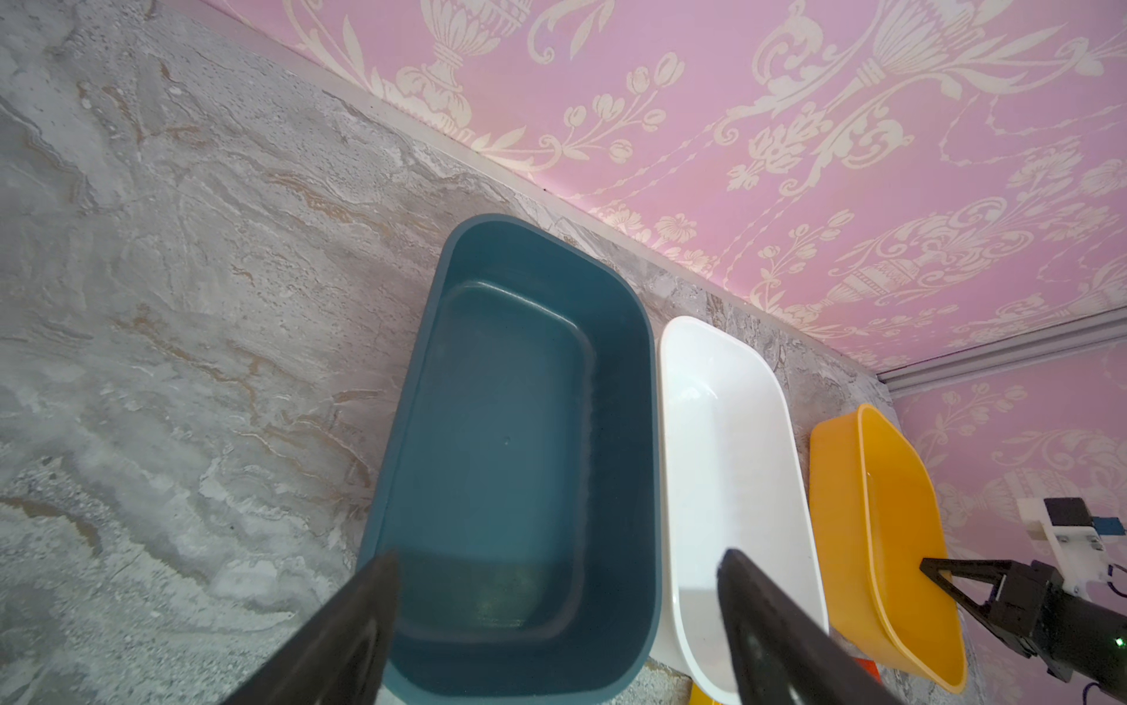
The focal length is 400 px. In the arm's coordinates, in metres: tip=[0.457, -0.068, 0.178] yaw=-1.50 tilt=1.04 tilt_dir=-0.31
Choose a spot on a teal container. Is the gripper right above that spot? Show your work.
Teal container: at (518, 500)
Going straight down, the gripper lands at: (393, 567)
Error right in the picture ~ 0.072 m
Error up in the picture ~ 0.036 m
Picture right, in the arm's axes = (cos(yaw), sin(yaw)) = (cos(-1.50), sin(-1.50)) = (0.071, -0.997)
Picture up, in the arm's axes = (-sin(yaw), cos(yaw)) = (0.997, 0.071)
Move = error right * picture right + error up * picture up = 0.072 * (0.071, -0.997) + 0.036 * (0.997, 0.071) = (0.041, -0.069) m
New position = tip + move = (0.457, -0.068) + (0.041, -0.069) = (0.498, -0.137) m
Distance to move = sqrt(0.041**2 + (-0.069)**2) = 0.080 m
Lined up (within 0.02 m)? 0.080 >= 0.02, so no
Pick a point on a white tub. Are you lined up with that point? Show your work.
White tub: at (734, 493)
Going straight down, the gripper lands at: (393, 567)
Error right in the picture ~ 0.291 m
Error up in the picture ~ 0.054 m
Picture right, in the arm's axes = (cos(yaw), sin(yaw)) = (cos(-1.50), sin(-1.50)) = (0.071, -0.997)
Picture up, in the arm's axes = (-sin(yaw), cos(yaw)) = (0.997, 0.071)
Move = error right * picture right + error up * picture up = 0.291 * (0.071, -0.997) + 0.054 * (0.997, 0.071) = (0.074, -0.286) m
New position = tip + move = (0.457, -0.068) + (0.074, -0.286) = (0.531, -0.354) m
Distance to move = sqrt(0.074**2 + (-0.286)**2) = 0.295 m
Lined up (within 0.02 m)? 0.295 >= 0.02, so no
